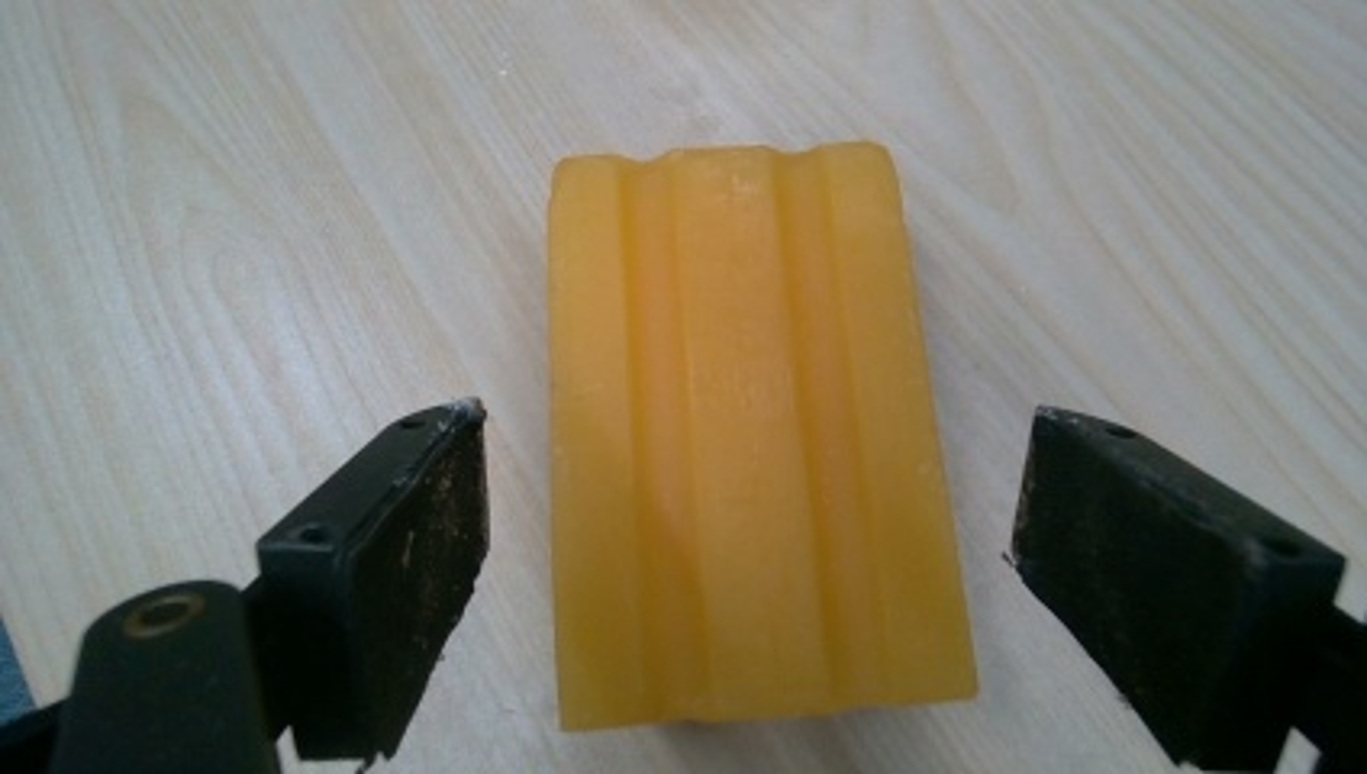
The width across the orange ridged block works out to 0.069 metres.
The longest visible dimension of the orange ridged block is 0.105 metres.
